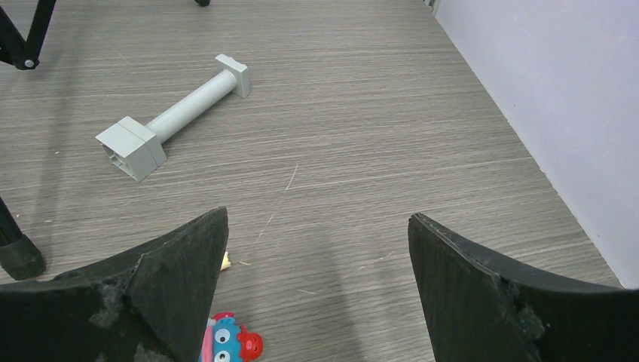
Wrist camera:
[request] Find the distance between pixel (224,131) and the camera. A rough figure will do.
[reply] That's 29 cm.
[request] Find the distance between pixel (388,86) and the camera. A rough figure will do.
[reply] That's 36 cm.
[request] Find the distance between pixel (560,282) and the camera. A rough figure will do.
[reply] That's 7 cm.
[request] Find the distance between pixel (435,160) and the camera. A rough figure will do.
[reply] That's 30 cm.
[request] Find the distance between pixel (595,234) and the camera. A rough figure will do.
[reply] That's 30 cm.
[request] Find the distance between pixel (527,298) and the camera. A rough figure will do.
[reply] That's 6 cm.
